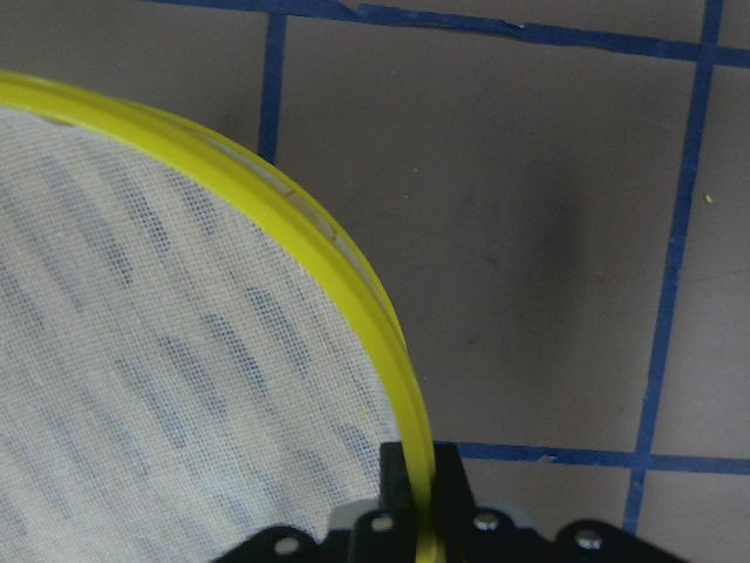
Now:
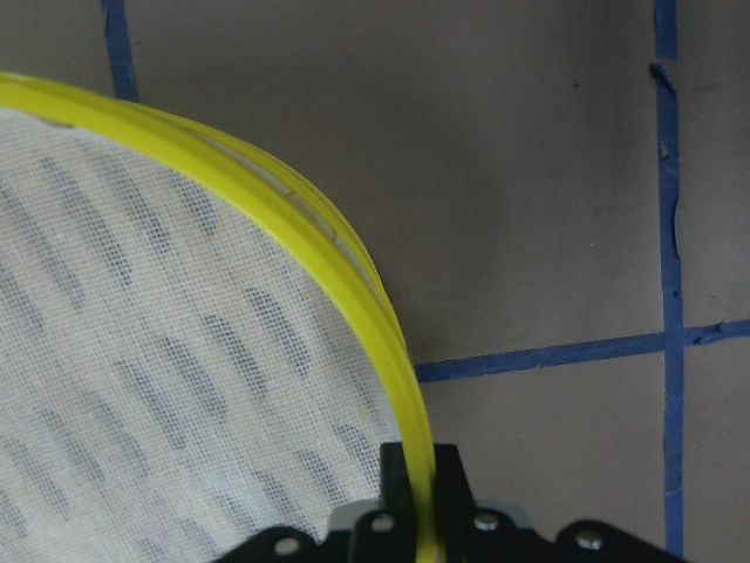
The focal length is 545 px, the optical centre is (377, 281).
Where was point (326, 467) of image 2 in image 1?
moved
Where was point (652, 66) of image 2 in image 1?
hidden
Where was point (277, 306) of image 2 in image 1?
moved
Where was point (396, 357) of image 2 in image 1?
moved
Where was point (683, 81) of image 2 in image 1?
hidden
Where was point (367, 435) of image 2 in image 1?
moved
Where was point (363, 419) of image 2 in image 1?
moved
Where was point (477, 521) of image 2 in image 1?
on the gripper
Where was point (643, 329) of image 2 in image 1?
hidden
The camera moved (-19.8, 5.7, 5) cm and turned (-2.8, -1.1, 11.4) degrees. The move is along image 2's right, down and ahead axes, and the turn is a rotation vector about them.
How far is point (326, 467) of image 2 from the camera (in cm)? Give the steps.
Same point in image 1: it moved, so can't triangulate
Estimated depth ≈ 17.1 cm
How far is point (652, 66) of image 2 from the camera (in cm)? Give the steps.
Same point in image 1: hidden, so can't triangulate
Estimated depth ≈ 24.7 cm
